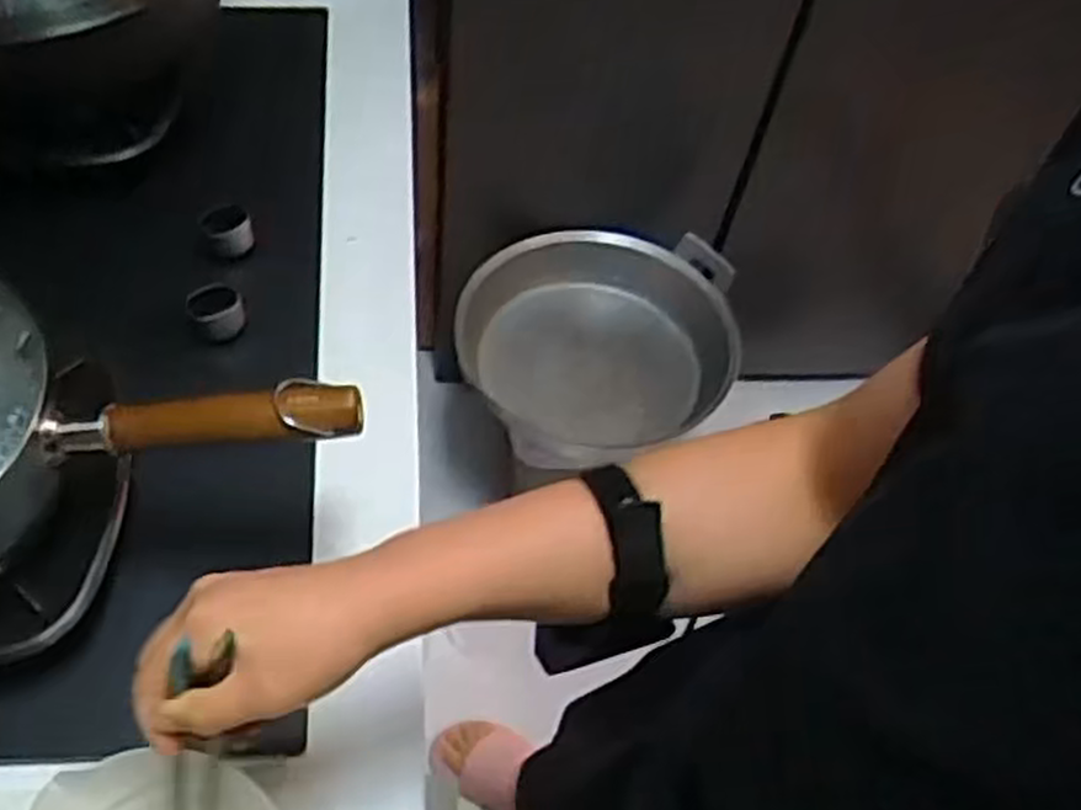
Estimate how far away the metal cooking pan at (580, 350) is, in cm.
138.2
